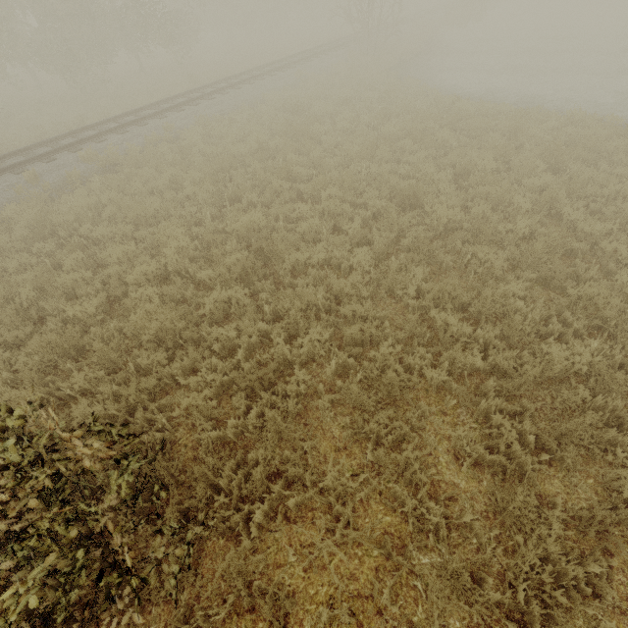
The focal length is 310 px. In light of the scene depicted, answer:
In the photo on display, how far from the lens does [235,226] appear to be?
7.35 m

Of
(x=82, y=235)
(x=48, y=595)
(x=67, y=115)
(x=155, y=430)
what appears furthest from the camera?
(x=67, y=115)

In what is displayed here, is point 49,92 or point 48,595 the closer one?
point 48,595

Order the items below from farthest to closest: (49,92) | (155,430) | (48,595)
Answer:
(49,92)
(155,430)
(48,595)

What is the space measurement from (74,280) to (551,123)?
14181 mm

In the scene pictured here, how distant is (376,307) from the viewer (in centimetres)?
585

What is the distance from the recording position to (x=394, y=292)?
586 cm

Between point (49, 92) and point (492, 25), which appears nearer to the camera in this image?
point (49, 92)

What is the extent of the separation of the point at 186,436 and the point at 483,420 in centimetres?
413

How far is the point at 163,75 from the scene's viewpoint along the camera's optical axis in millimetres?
22438

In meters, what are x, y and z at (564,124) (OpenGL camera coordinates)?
(8.19, 6.20, -10.26)

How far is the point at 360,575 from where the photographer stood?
3.28m

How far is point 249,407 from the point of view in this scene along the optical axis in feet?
15.3

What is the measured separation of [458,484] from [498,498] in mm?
471

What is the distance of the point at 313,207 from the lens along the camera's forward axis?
26.4ft

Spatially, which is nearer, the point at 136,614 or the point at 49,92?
the point at 136,614

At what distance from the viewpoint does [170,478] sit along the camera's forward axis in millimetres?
3891

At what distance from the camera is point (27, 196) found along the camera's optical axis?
914 centimetres

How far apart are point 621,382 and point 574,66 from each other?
21.7 m

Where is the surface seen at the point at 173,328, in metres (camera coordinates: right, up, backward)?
(-2.37, -0.24, -5.28)

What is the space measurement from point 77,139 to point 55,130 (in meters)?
5.07

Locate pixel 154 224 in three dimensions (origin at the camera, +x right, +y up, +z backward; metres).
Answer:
(-4.24, 2.39, -8.34)

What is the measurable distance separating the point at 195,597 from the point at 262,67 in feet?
80.6
